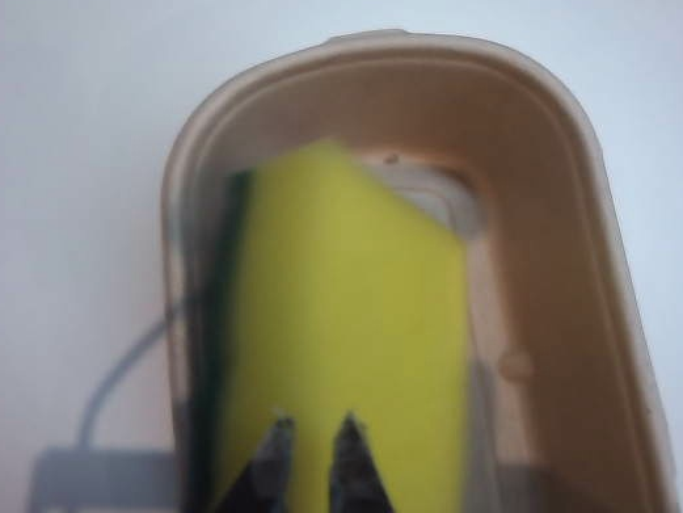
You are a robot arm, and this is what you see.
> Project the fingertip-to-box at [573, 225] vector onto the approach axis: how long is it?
7.3 centimetres.
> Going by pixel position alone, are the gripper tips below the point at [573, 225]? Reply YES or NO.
YES.
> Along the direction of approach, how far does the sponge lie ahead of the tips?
4.4 centimetres.
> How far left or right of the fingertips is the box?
Right: 6.3 centimetres.
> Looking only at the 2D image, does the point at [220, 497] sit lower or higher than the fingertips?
Lower.
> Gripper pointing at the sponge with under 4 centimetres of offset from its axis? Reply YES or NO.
YES.
